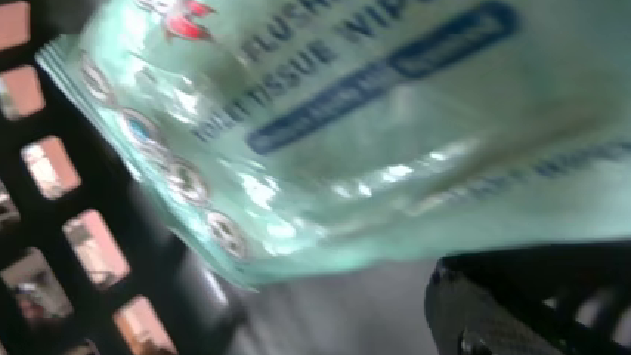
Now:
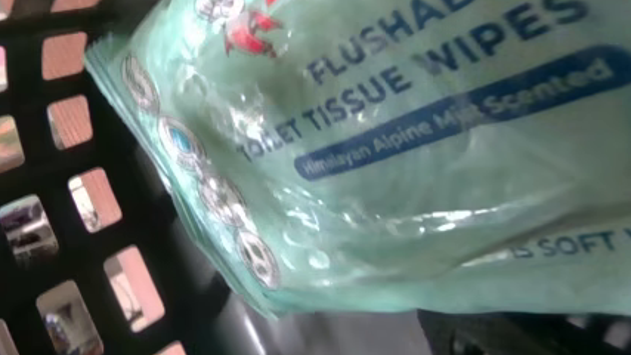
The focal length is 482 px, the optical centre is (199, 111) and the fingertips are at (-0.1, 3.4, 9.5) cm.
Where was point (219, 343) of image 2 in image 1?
[181, 293]
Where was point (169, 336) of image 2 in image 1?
[132, 291]
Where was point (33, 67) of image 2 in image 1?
out of view
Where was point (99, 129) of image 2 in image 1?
[49, 97]
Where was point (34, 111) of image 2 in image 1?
out of view
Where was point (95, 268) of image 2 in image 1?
[58, 235]
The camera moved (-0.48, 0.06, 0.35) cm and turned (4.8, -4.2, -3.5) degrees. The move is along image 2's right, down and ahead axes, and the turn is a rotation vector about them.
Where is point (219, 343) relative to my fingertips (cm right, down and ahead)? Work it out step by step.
Same point in image 1: (181, 293)
Lens distortion: small
Corrected for the turn = (181, 293) rotated by (-4.8, 4.2, 3.5) degrees = (204, 340)
Parallax in x = 204 - 219 = -15 px
Pixels from centre = 204 - 199 = 5 px
Depth = (focal length * move right - pixels from centre * move ahead) / parallax = (482 * (-0.48) - 5 * 0.35) / (-15) = (-231.36 - 1.75) / (-15) = -233.11 / (-15) = 15.5 cm
Right of the camera = (x - centre x) * depth / focal length = (219 - 199) * 15.5 / 482 = 0.6 cm
Down from the camera = (y - centre y) * depth / focal length = (343 - 111) * 15.5 / 482 = 7.5 cm
Offset = (right, down, depth) - fingertips = (0.6, 7.5, 15.5) - (-0.1, 3.4, 9.5) = (0.7, 4.1, 6.0) cm
Between the fingers? no
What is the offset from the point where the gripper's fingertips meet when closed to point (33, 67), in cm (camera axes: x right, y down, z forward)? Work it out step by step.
Same point in image 1: out of view, so can't triangulate
Depth by eye ~ 13.9 cm
Right of the camera = (x - centre x) * depth / focal length = (33 - 199) * 13.9 / 482 = -4.8 cm
Down from the camera = (y - centre y) * depth / focal length = (67 - 111) * 13.9 / 482 = -1.3 cm
Offset = (right, down, depth) - fingertips = (-4.8, -1.3, 13.9) - (-0.1, 3.4, 9.5) = (-4.7, -4.7, 4.4) cm
Between the fingers? no
